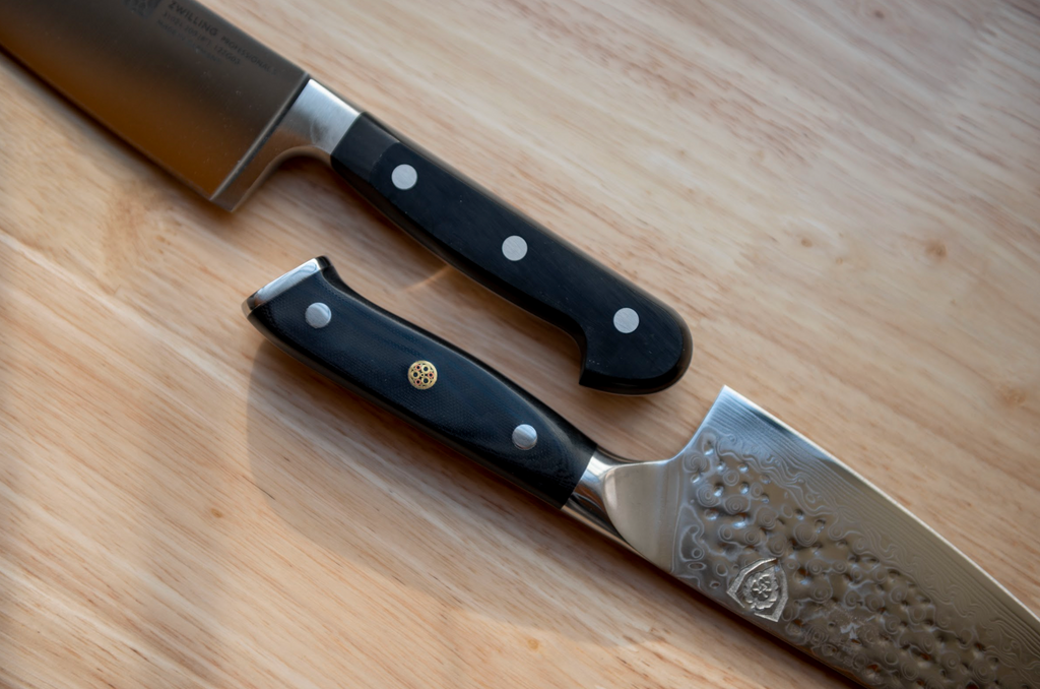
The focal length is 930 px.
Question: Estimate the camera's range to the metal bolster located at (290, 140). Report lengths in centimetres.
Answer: Roughly 25 cm.

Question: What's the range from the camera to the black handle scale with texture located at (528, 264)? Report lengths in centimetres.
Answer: Approximately 25 cm.

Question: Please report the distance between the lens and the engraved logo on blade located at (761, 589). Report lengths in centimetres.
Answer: I'd estimate 24 cm.

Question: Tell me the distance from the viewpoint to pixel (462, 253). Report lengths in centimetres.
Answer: Depth: 25 cm.

